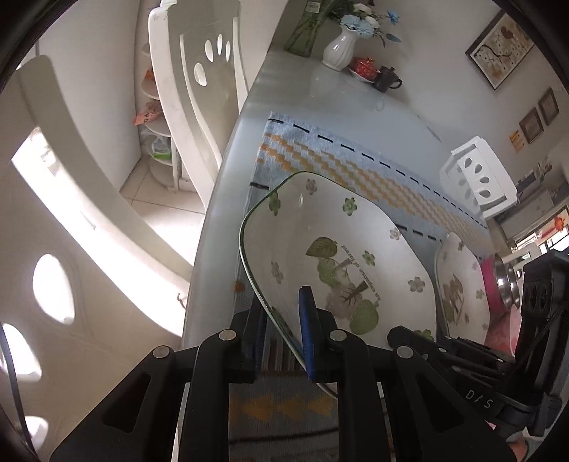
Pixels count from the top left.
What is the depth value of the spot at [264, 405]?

about 5.0 inches

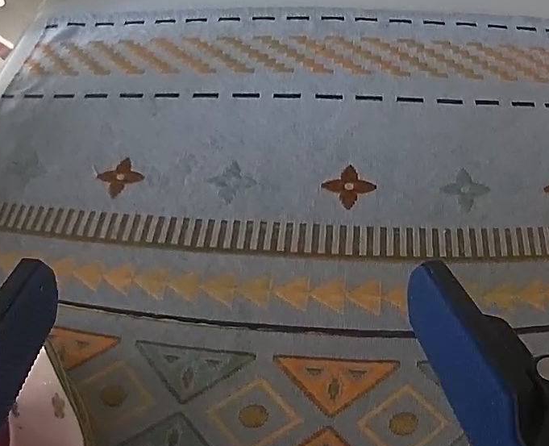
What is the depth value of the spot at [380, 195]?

about 15.9 inches

